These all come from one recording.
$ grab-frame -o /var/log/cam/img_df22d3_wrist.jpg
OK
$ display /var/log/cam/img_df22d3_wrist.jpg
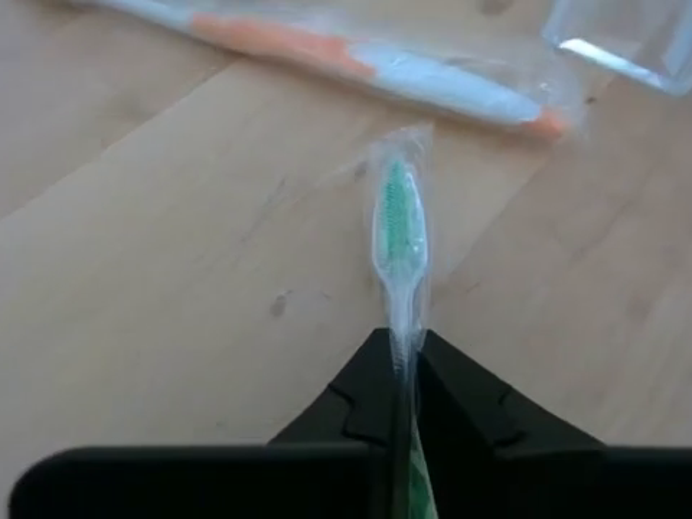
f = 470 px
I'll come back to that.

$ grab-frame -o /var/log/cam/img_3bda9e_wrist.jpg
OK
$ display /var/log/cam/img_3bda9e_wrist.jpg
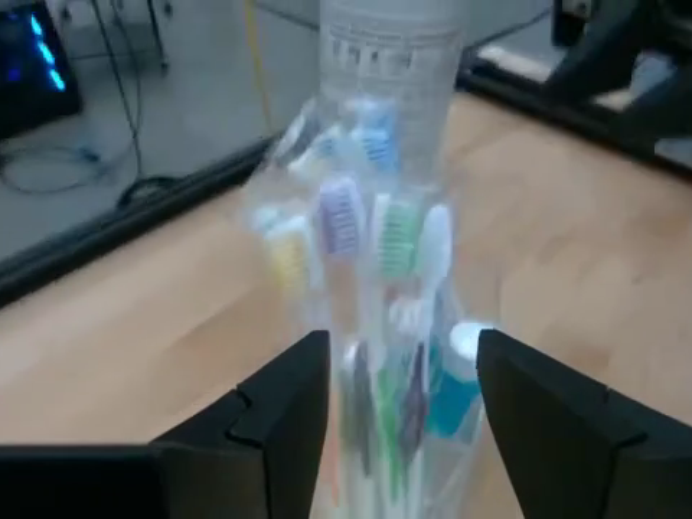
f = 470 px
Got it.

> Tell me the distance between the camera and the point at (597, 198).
437 mm
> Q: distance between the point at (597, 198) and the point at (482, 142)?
132 mm
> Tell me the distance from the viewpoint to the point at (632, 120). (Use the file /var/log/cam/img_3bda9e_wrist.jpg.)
178 mm
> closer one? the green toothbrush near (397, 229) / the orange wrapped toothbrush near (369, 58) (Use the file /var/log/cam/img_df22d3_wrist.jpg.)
the green toothbrush
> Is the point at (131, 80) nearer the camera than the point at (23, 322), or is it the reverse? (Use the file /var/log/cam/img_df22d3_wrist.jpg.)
the point at (23, 322)
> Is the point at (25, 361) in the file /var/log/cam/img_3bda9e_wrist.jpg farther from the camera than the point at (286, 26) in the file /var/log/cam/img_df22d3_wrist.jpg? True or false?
true
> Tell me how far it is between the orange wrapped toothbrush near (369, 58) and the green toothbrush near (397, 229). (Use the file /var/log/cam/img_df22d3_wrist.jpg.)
59 mm
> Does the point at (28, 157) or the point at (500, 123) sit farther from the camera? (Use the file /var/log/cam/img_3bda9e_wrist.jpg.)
the point at (28, 157)
